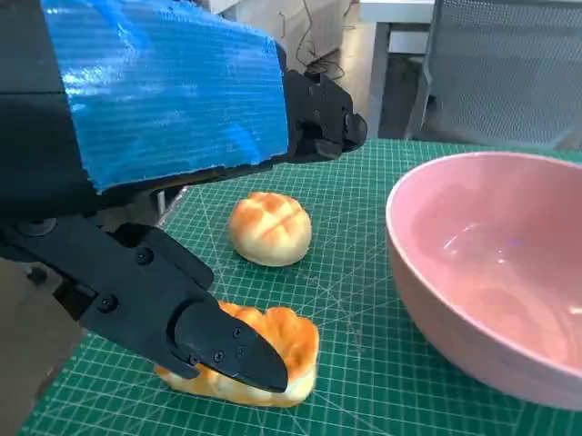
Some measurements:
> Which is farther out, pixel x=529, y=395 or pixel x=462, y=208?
pixel x=462, y=208
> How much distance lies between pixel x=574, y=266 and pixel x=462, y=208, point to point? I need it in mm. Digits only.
94
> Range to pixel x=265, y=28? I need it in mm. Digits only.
1686
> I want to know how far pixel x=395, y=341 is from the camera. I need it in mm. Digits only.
265
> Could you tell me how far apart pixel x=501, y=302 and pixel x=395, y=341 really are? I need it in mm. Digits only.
95
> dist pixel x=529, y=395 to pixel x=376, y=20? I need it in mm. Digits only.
1095
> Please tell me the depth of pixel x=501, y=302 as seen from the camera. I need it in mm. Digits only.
282
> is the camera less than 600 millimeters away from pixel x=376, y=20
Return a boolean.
false
